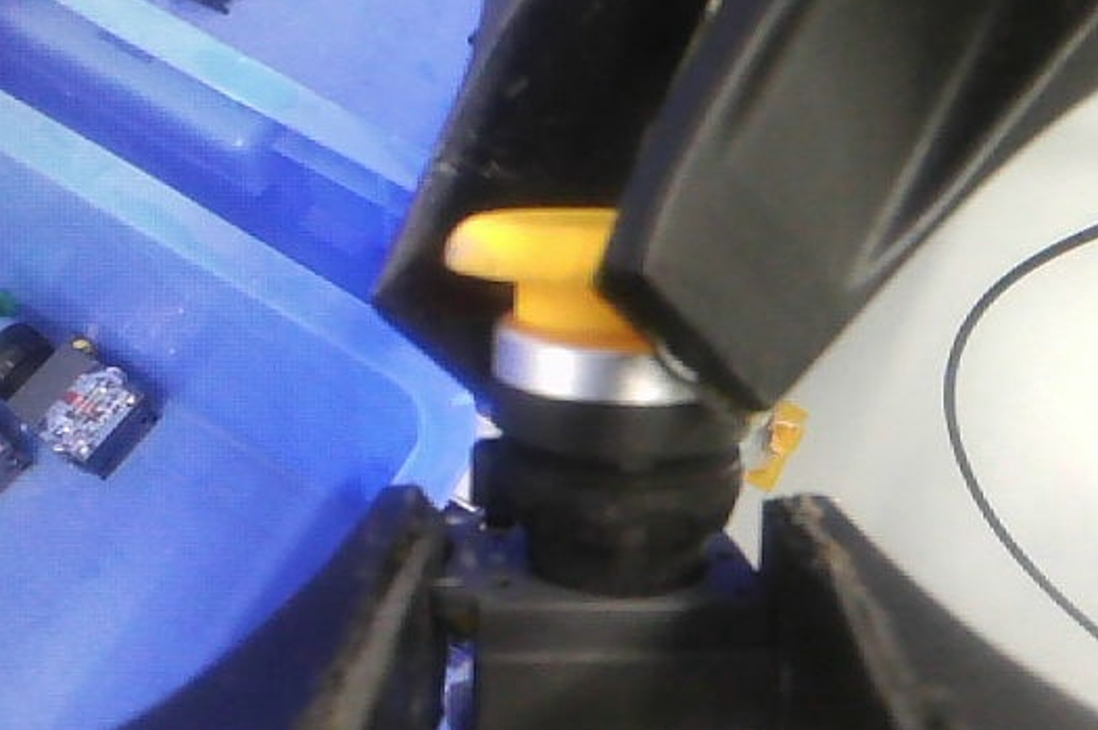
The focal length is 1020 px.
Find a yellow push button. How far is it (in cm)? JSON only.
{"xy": [545, 251], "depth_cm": 9.7}
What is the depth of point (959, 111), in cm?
10.0
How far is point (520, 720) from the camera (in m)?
0.103
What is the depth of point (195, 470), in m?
0.412
